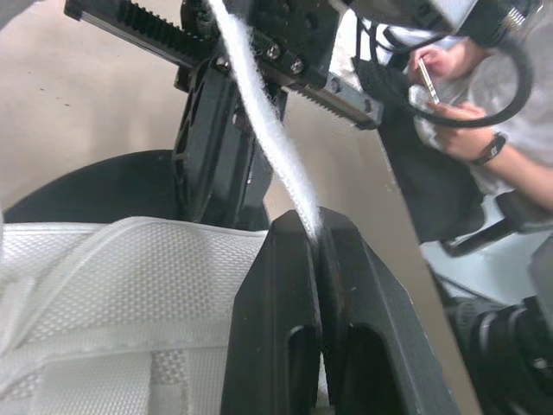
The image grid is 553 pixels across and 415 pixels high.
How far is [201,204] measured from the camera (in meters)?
0.11

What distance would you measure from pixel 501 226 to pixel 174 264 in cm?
86.7

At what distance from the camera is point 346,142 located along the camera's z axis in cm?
25.2

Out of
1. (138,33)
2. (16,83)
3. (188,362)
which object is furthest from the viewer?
(16,83)

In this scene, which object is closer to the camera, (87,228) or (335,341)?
(335,341)

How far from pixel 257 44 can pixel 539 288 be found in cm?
23.5

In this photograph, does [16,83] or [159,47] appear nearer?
[159,47]

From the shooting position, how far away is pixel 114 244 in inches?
3.59

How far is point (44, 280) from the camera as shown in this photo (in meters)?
0.08

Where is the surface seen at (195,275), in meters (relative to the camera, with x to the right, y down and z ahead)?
(-0.023, 0.019, 0.093)

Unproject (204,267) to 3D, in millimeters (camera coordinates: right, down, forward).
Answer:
(-21, 17, 95)

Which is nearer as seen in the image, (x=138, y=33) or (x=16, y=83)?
(x=138, y=33)

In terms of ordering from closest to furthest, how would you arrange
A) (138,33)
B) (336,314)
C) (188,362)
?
(336,314) < (188,362) < (138,33)

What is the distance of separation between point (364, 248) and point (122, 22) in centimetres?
10.8

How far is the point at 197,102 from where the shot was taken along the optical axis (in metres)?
0.11

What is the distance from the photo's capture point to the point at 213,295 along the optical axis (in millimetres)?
91

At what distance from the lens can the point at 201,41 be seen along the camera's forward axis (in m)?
0.13

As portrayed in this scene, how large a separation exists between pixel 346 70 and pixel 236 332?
29.9 cm

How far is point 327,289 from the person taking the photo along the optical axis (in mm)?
65

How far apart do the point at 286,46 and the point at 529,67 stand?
8.3cm

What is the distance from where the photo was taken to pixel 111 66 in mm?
202

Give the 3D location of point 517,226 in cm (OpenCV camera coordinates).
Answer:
(48.0, 4.5, 68.4)
